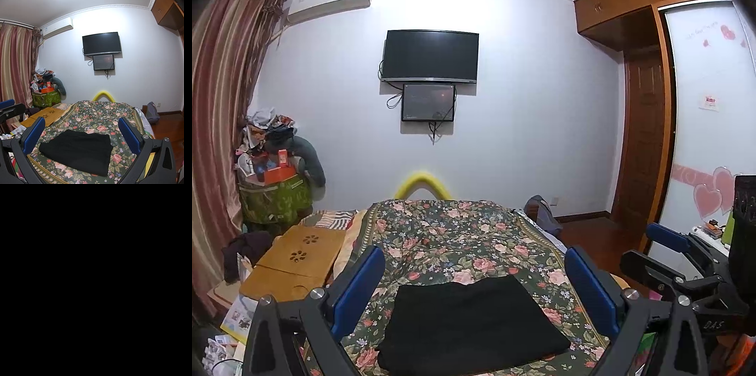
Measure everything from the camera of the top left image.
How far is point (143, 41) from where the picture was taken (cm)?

131.6 cm

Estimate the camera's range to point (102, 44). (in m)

1.487 m

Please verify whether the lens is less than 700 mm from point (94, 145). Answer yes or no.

yes

